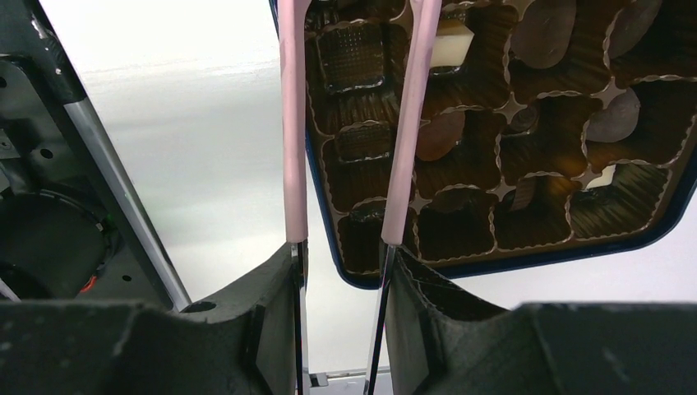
Of the spot at (x=537, y=285) and the spot at (x=557, y=158), the shallower in depth is the spot at (x=557, y=158).
The spot at (x=622, y=219) has a depth from the camera of 8 inches.
The depth of the spot at (x=602, y=189) is 8 inches.
As for the spot at (x=550, y=213) and the spot at (x=72, y=17), the farther away is the spot at (x=550, y=213).
The spot at (x=602, y=189) lies at a distance from the spot at (x=537, y=285) of about 4 inches.
In camera coordinates, the spot at (x=593, y=273) has a depth of 11 inches.
